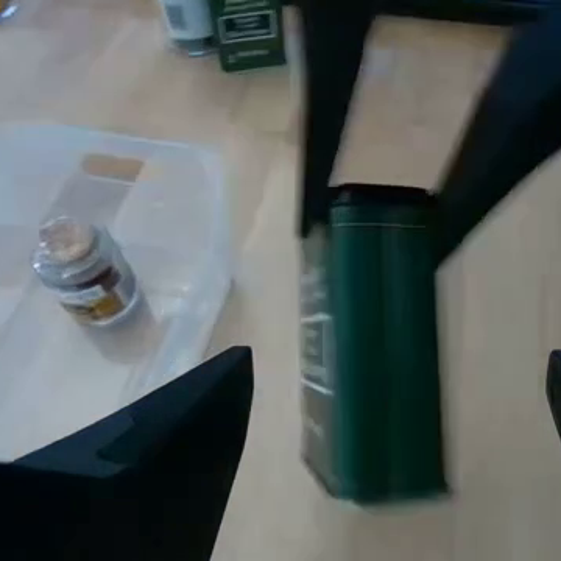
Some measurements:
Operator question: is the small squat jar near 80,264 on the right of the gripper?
no
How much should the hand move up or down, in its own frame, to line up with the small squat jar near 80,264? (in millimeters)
You'd move 20 mm down.
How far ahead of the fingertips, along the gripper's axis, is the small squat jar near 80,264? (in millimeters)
143 mm or so.
